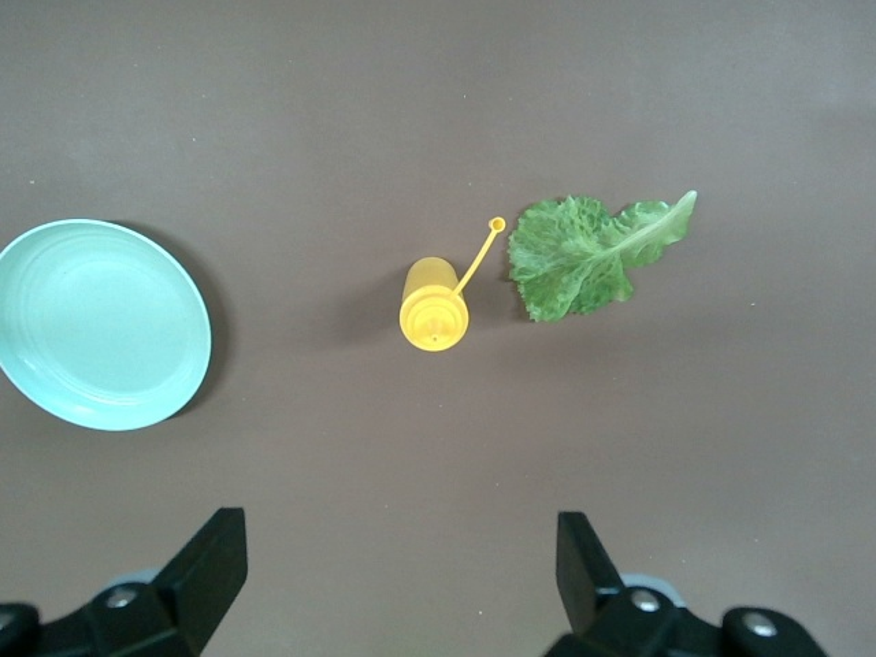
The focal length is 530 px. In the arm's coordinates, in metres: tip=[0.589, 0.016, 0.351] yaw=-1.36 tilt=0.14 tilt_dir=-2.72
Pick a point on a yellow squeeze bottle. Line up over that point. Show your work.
Yellow squeeze bottle: at (433, 318)
Spot straight below the gripper: (413, 345)
Offset right in the image ≈ 0.014 m
Offset up in the image ≈ 0.018 m
Image right, in the arm's axes = (cos(yaw), sin(yaw)) = (cos(-1.36), sin(-1.36)) = (0.209, -0.978)
Image up, in the arm's axes = (-sin(yaw), cos(yaw)) = (0.978, 0.209)
Move = offset right · image right + offset up · image up = 0.014 · (0.209, -0.978) + 0.018 · (0.978, 0.209) = (0.021, -0.010) m
New position = tip + move = (0.589, 0.016) + (0.021, -0.010) = (0.610, 0.006) m
Length of the move = √(0.021² + (-0.010)²) = 0.023 m
Lined up to begin with (within 0.02 m)? 0.023 ≥ 0.02, so no
